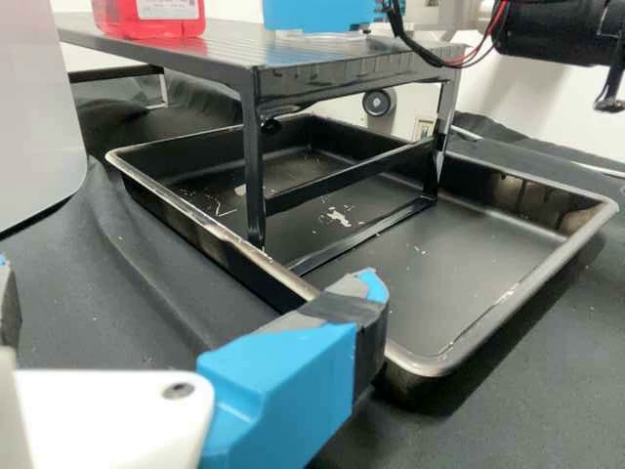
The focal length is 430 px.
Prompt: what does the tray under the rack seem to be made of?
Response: dark metal

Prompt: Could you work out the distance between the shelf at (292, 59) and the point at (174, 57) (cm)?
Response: 8.0

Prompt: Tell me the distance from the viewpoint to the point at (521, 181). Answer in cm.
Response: 41.5

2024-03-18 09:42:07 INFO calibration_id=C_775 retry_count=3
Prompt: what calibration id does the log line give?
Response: the calibration id in the log line is C_775.

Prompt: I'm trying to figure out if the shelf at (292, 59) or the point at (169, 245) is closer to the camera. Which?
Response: shelf at (292, 59)

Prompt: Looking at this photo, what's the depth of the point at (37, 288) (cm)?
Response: 31.2

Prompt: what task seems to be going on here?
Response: not clear, maybe reaching toward the tray

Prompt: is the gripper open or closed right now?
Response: looks open

